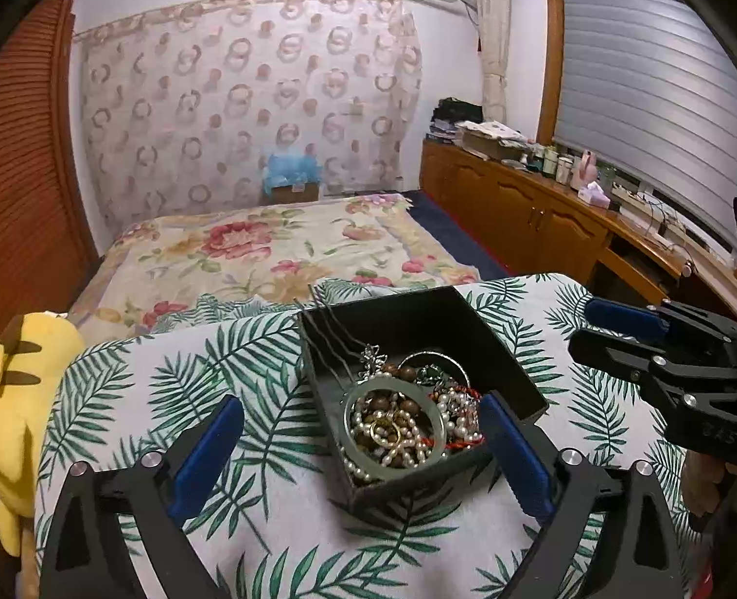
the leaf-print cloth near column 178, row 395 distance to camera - 19.5 cm
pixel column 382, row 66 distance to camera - 155.9 cm
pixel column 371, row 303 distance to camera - 21.7 cm
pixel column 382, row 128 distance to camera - 183.5 cm
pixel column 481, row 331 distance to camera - 21.0 cm
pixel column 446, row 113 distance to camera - 177.6 cm
